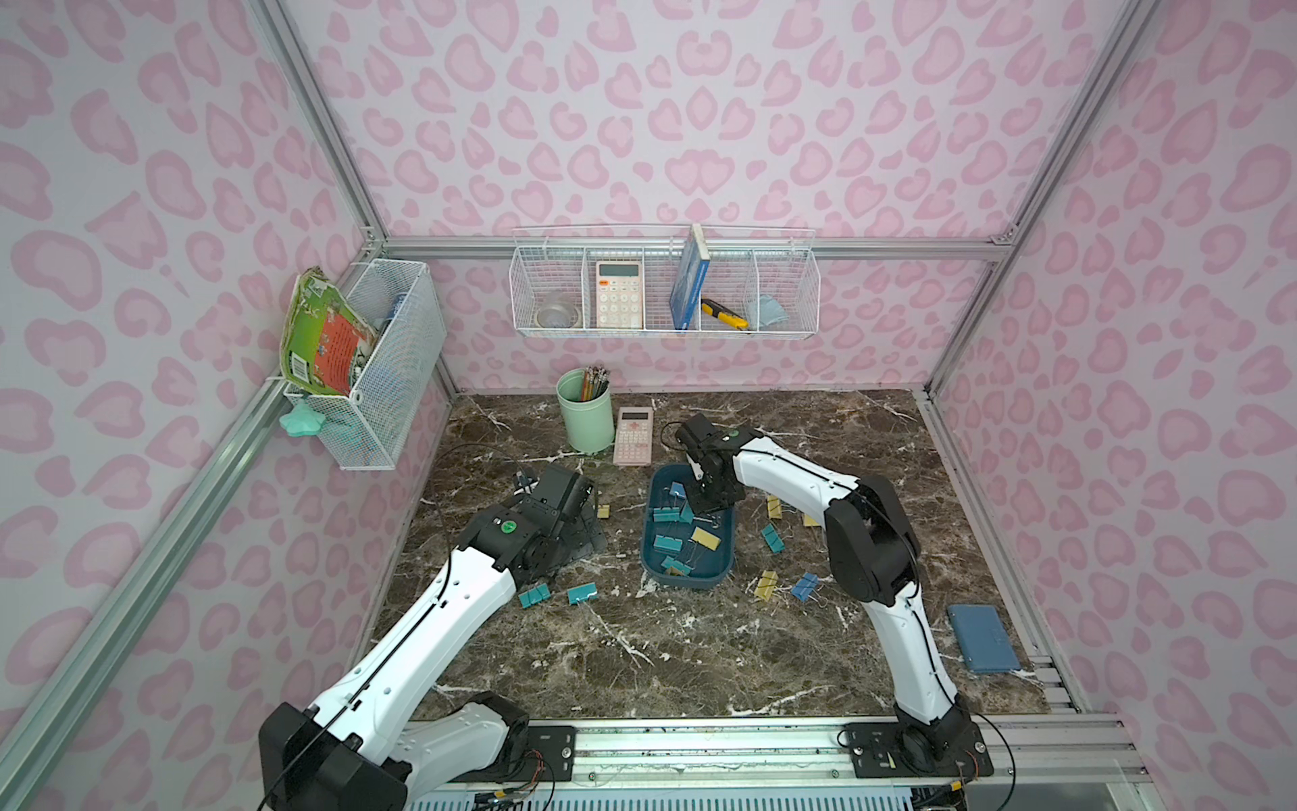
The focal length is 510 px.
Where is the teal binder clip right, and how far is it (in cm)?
(776, 543), 95.9 cm
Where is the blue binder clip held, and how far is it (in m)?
(802, 588), 0.897 m
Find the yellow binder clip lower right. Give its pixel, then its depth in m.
(769, 578), 0.914 m
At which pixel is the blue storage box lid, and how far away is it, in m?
(983, 638), 0.829 m
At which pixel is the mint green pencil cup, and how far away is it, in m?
(588, 425), 1.097 m
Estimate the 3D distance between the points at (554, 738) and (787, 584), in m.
0.459
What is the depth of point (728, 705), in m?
0.794
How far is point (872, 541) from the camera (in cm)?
57.5
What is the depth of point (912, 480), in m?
1.067
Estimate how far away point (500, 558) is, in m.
0.501
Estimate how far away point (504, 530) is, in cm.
52.4
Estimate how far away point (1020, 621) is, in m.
0.897
